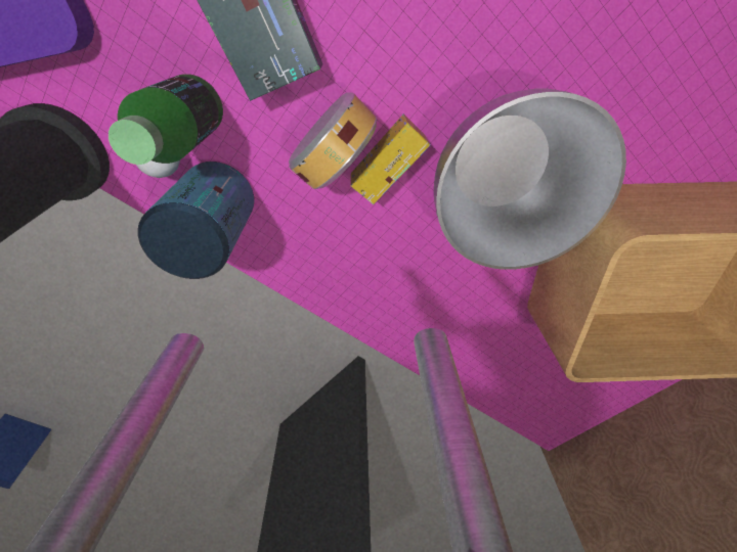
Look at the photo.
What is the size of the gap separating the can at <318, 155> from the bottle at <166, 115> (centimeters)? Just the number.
7.2
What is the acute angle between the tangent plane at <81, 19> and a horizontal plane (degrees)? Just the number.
90
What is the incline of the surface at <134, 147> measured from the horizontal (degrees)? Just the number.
0
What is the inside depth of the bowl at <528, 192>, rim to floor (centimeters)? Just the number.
7.6
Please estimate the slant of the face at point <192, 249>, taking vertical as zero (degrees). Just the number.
90
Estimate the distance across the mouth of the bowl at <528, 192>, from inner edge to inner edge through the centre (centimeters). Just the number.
15.4
